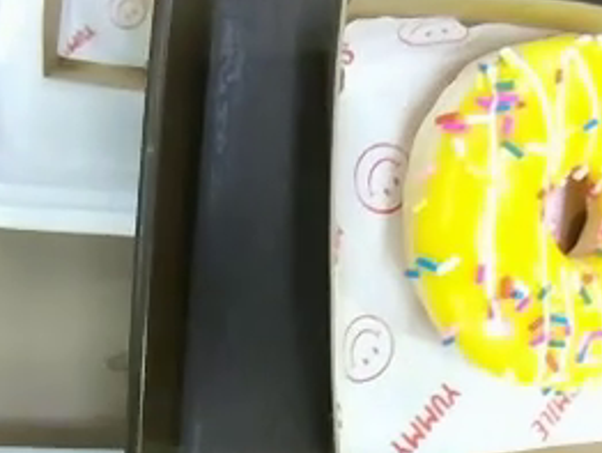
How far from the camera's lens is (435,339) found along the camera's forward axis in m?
0.215

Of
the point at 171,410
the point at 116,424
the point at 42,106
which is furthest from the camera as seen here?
the point at 116,424

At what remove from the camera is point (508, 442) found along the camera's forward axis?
0.227 m

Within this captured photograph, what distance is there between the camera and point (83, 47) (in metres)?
0.365

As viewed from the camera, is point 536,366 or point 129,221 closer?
point 536,366

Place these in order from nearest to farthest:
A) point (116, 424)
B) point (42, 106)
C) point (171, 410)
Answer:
point (171, 410), point (42, 106), point (116, 424)

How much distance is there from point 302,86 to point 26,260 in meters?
0.222

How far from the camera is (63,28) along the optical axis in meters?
0.359

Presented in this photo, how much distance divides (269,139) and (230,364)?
0.056 meters

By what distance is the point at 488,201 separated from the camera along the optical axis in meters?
0.187

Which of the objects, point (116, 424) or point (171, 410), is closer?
point (171, 410)

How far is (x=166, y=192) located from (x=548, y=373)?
105 millimetres

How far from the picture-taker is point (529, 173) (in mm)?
189

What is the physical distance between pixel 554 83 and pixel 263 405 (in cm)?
10.8

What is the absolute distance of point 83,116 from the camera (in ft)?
1.204

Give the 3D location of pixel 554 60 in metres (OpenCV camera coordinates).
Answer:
(0.060, -0.041, 0.192)

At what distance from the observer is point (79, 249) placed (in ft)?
1.267

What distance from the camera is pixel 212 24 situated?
19.3 cm

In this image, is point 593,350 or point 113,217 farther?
point 113,217

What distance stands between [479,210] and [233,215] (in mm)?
58

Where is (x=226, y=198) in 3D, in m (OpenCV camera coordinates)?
(-0.018, -0.007, 0.199)

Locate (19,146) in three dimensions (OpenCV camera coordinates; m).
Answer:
(-0.124, -0.038, 0.356)

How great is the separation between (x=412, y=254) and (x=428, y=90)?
4.1 centimetres
